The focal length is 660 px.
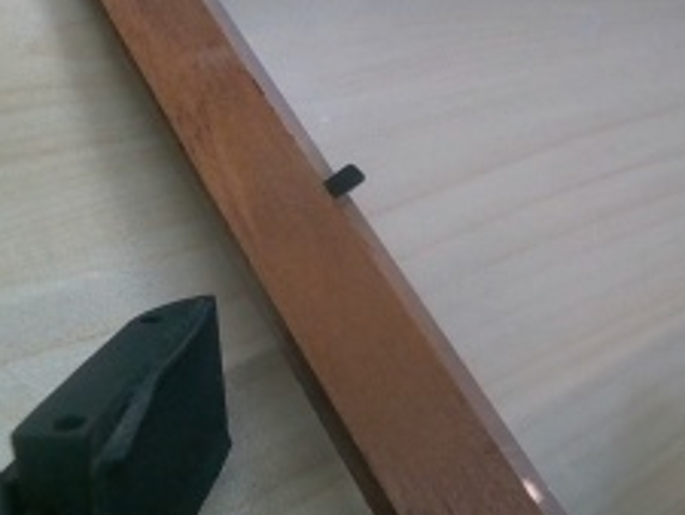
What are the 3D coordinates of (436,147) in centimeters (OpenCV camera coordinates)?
(2.3, -2.6, 16.1)

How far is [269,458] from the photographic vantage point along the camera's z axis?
0.116 metres

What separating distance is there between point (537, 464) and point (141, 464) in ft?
0.288

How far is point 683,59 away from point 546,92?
64 mm

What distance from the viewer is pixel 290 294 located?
8.9 cm

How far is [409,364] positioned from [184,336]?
0.028 m

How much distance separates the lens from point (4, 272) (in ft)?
0.390

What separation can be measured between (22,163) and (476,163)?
0.098m

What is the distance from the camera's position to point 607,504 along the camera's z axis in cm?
13.0

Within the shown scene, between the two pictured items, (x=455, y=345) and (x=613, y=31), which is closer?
(x=455, y=345)

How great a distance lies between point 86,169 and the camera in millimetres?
132

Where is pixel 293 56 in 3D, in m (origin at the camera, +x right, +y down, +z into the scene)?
(-0.011, -0.048, 0.161)

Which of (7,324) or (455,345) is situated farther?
(455,345)

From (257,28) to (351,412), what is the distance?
0.111 meters

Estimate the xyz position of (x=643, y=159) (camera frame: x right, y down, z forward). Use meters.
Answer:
(0.085, -0.028, 0.181)

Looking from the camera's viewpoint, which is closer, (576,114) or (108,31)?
(108,31)

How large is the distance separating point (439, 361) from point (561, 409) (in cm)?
6.5

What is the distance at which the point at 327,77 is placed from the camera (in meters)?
0.161

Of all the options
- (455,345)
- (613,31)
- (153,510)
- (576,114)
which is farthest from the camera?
(613,31)

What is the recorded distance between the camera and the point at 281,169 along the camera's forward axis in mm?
100

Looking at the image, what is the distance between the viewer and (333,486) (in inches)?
4.59

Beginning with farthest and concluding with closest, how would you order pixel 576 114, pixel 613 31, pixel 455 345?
pixel 613 31 > pixel 576 114 > pixel 455 345

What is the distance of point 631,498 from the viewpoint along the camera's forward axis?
0.433 ft
